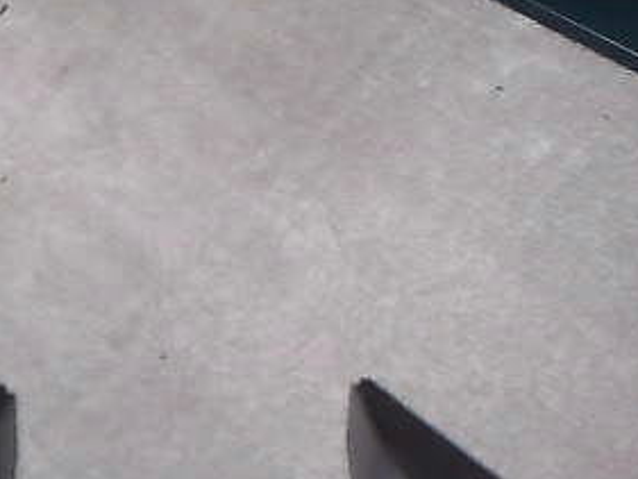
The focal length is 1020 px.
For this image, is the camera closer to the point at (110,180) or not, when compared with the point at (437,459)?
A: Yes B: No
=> B
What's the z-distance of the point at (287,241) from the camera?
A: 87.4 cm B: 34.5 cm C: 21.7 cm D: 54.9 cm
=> B
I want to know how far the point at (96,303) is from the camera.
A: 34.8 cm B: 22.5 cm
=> A
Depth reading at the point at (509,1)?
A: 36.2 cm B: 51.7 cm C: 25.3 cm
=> A
